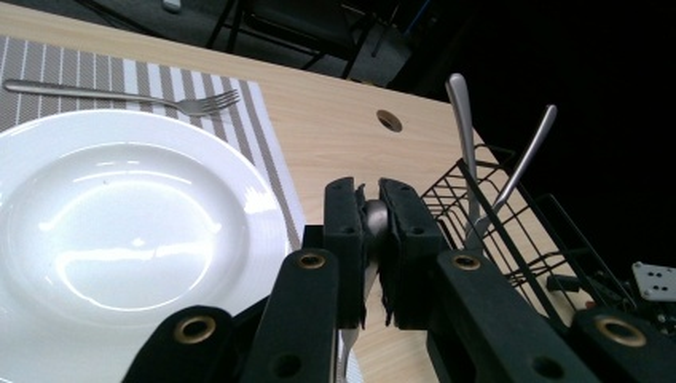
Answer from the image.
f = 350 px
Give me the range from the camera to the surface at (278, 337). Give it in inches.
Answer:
2.1 in.
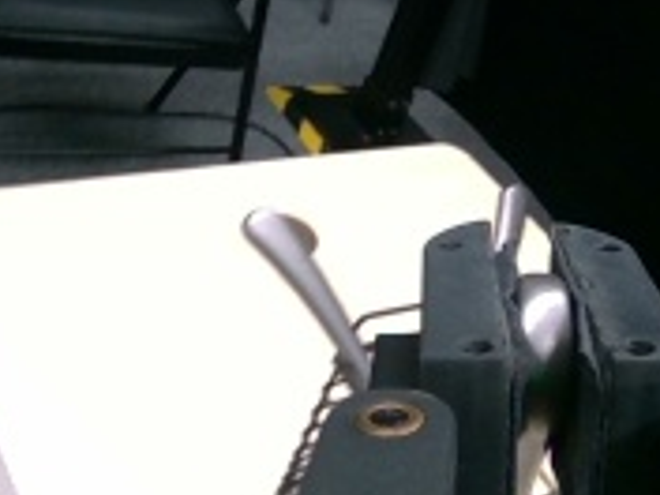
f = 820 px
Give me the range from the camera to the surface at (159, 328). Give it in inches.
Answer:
20.3 in.
